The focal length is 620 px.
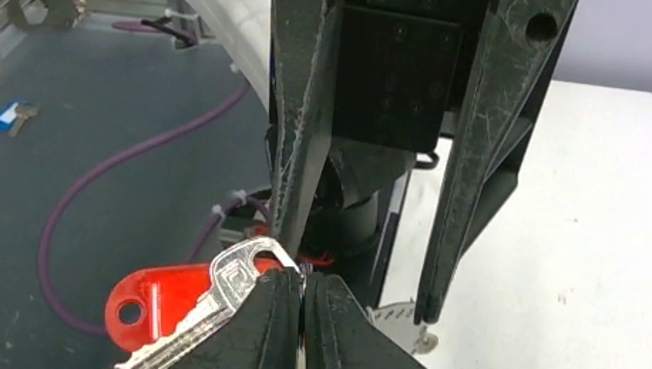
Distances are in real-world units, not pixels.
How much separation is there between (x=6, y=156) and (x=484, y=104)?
0.589 metres

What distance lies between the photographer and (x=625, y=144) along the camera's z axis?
0.604m

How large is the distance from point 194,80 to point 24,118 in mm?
186

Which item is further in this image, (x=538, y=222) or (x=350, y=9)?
(x=538, y=222)

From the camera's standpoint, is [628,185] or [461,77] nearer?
[461,77]

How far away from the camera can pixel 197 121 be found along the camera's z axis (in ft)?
2.123

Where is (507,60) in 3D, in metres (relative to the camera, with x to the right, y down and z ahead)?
(0.047, -0.032, 0.164)

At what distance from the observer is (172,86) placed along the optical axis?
691mm

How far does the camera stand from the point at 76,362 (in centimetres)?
45.8

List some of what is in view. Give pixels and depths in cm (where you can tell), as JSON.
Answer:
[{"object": "blue-tagged key", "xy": [9, 116], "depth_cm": 65.9}, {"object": "purple cable", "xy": [71, 191]}, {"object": "red tag", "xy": [150, 301], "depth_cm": 15.0}, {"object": "silver key", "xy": [192, 325], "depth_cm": 14.7}]

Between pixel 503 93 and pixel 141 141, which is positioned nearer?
pixel 503 93

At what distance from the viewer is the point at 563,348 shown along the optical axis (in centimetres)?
45.5

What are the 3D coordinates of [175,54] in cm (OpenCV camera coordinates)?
(-17.8, -15.3, 73.5)

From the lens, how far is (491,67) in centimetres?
16.4

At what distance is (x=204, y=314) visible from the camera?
0.150 metres

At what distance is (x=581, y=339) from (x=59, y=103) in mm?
572

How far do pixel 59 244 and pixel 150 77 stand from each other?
242 millimetres

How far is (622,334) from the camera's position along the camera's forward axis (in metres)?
0.461
